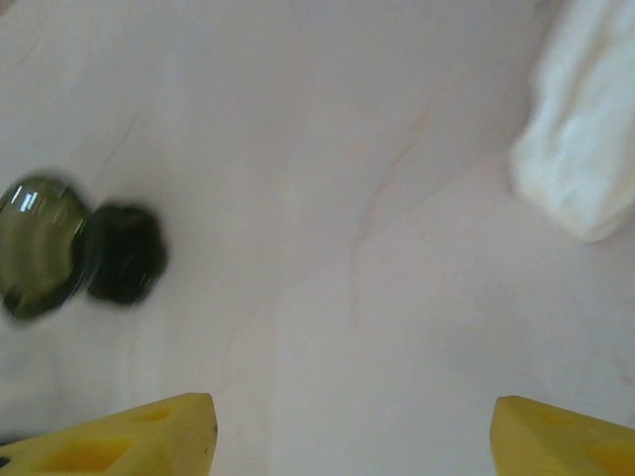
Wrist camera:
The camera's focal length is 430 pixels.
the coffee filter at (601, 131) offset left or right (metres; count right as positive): +0.12
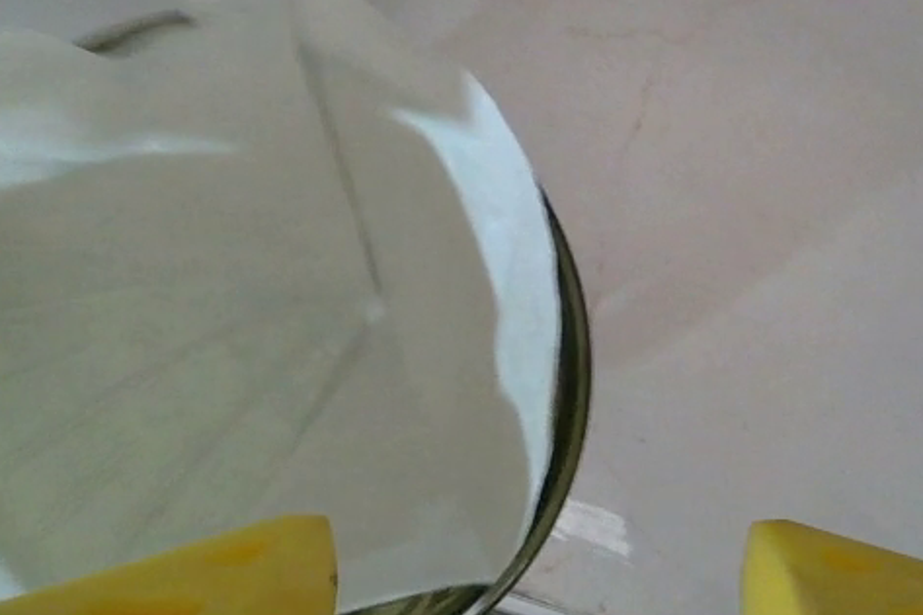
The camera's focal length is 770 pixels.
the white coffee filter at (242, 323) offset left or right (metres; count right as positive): -0.05
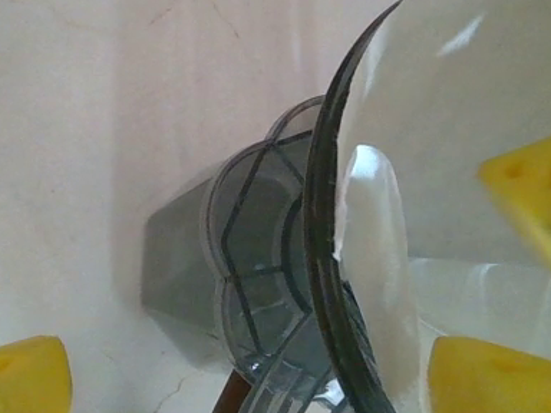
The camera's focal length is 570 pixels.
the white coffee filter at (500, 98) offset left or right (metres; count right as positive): +0.05
